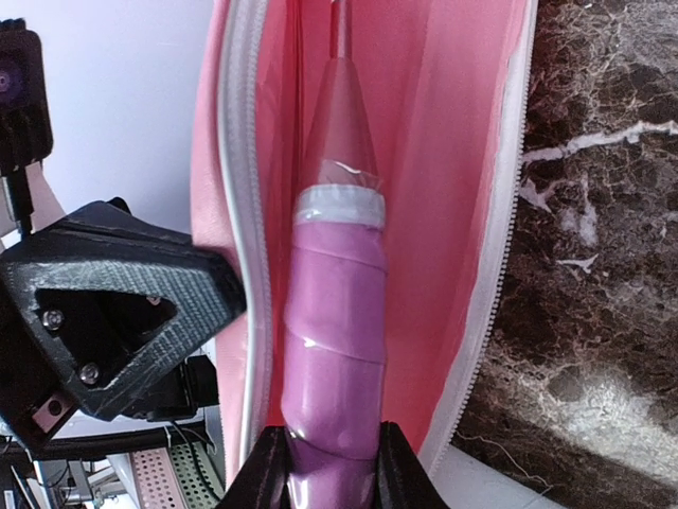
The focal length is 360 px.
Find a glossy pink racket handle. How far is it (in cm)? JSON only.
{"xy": [335, 350], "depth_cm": 7.5}
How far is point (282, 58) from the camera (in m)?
0.089
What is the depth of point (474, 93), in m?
0.122
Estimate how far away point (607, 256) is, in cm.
11.0
